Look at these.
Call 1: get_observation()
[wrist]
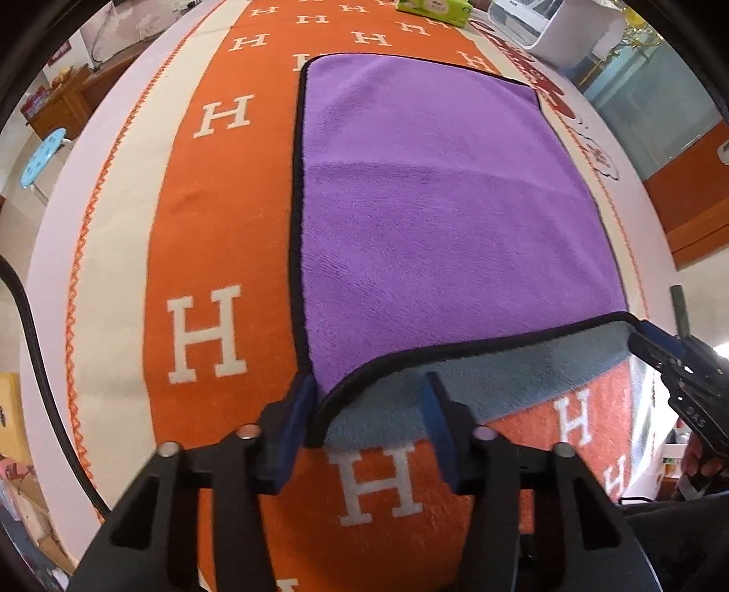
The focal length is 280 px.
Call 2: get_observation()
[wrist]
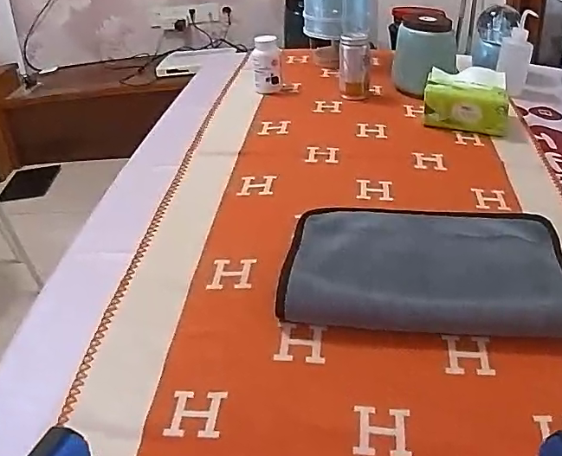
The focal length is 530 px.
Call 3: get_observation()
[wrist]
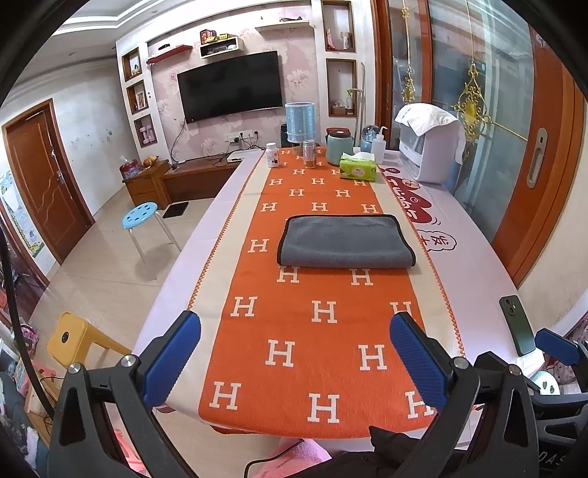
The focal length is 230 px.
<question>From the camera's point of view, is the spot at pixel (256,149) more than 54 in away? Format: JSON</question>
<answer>{"answer": true}</answer>
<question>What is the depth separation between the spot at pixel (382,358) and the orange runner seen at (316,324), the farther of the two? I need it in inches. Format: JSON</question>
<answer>{"answer_in": 2.4}</answer>
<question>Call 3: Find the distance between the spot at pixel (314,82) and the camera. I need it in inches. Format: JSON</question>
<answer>{"answer_in": 70.8}</answer>
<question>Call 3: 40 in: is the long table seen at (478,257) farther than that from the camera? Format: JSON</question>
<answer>{"answer": false}</answer>
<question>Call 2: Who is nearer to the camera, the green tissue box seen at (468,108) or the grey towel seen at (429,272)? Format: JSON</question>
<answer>{"answer": "grey towel"}</answer>
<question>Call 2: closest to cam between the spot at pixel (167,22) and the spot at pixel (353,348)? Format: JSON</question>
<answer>{"answer": "spot at pixel (353,348)"}</answer>
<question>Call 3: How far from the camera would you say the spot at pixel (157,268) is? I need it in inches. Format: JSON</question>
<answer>{"answer_in": 62.5}</answer>
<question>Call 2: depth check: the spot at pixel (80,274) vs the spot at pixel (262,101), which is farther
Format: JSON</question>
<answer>{"answer": "spot at pixel (262,101)"}</answer>
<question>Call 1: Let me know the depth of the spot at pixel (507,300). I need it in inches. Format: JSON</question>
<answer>{"answer_in": 6.0}</answer>
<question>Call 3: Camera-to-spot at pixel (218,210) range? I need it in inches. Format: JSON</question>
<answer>{"answer_in": 26.8}</answer>
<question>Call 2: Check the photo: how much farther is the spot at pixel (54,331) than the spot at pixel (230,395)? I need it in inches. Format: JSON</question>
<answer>{"answer_in": 2.8}</answer>
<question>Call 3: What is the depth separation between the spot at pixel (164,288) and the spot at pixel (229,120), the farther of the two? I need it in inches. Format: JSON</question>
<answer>{"answer_in": 64.7}</answer>
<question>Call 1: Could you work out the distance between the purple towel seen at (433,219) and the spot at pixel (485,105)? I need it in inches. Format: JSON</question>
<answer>{"answer_in": 6.8}</answer>
